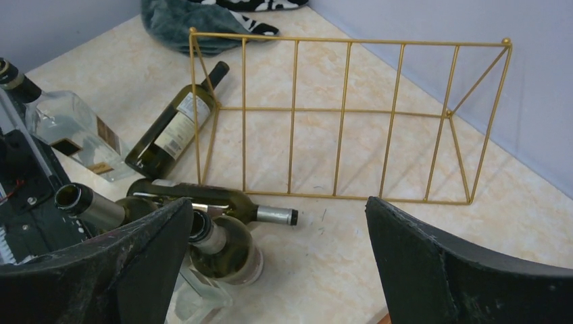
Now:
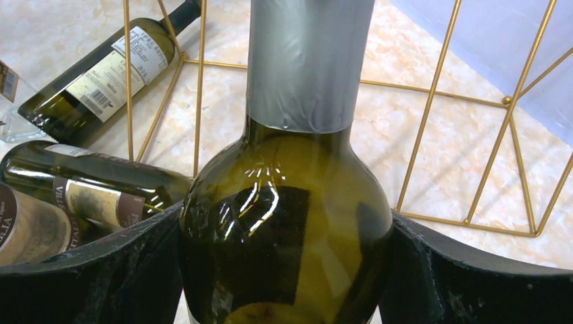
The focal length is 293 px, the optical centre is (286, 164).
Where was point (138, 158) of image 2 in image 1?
[203, 181]
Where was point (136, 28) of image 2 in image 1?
[190, 93]
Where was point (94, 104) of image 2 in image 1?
[171, 149]
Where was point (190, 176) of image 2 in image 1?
[241, 190]
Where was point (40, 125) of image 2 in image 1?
[140, 168]
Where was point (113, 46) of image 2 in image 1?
[178, 108]
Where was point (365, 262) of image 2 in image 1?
moved
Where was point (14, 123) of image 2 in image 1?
[118, 168]
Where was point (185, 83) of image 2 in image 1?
[223, 124]
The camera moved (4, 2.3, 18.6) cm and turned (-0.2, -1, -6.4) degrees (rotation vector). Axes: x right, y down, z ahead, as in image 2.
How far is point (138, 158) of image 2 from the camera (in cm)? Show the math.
Same point in image 1: (203, 181)
Lens distortion: small
Corrected for the turn = (203, 181) rotated by (0.2, 1, 6.4) degrees = (207, 171)
Shift in x = 207 - 138 = 69 px
Pixels from centre = 207 - 286 = -79 px
Depth = (focal length * move right - pixels from centre * move ahead) / shift = (293 * 4 - (-79) * 18.6) / 69 = (1172 - (-1469.4)) / 69 = 2641.4 / 69 = 38.3 cm
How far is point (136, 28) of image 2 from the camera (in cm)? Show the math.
Same point in image 1: (190, 93)
Lens distortion: small
Corrected for the turn = (190, 93) rotated by (0.2, 1, 6.4) degrees = (204, 82)
Shift in x = 204 - 136 = 68 px
Pixels from centre = 204 - 286 = -82 px
Depth = (focal length * move right - pixels from centre * move ahead) / shift = (293 * 4 - (-82) * 18.6) / 68 = (1172 - (-1525.2)) / 68 = 2697.2 / 68 = 39.7 cm
